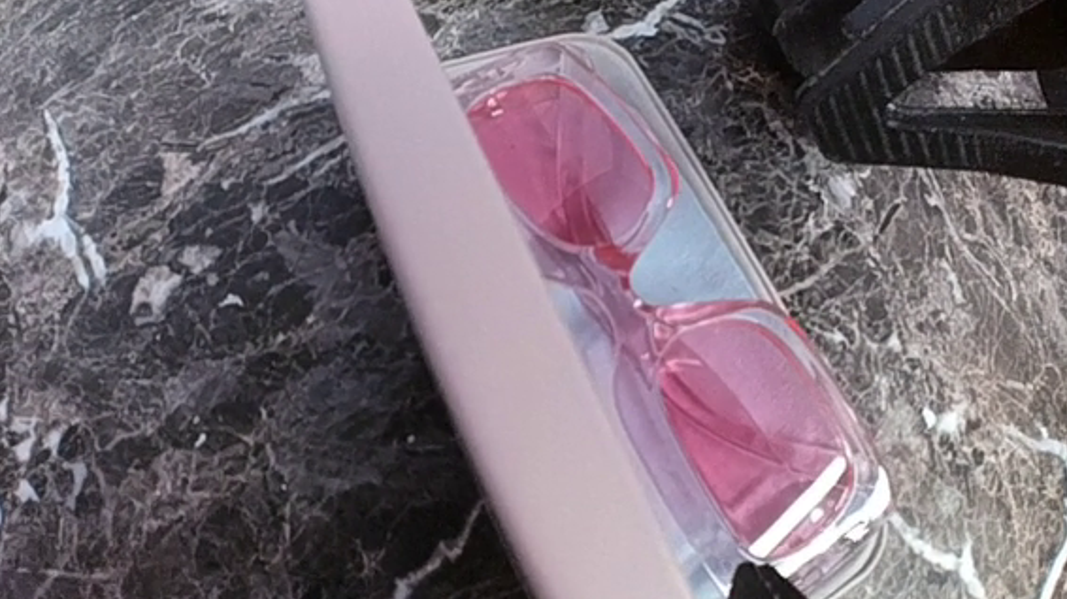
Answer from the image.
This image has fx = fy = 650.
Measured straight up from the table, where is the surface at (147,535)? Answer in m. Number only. 0.000
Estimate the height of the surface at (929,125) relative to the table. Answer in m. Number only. 0.076
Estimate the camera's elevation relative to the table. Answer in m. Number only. 0.148
